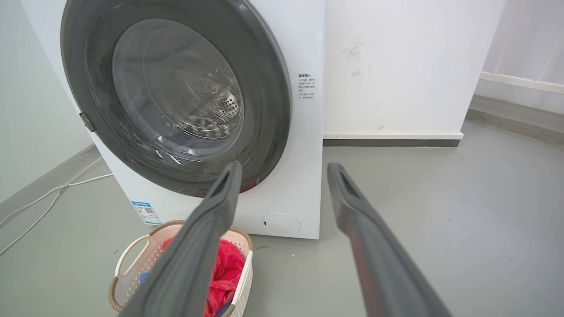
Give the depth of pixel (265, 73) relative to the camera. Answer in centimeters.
35.3 centimeters.
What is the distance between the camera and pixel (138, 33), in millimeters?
412 millimeters.
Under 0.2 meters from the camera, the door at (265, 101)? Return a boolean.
False
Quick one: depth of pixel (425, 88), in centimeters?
93.3 centimeters.
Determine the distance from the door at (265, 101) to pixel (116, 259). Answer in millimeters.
727 millimeters.
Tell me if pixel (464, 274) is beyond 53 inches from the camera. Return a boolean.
False
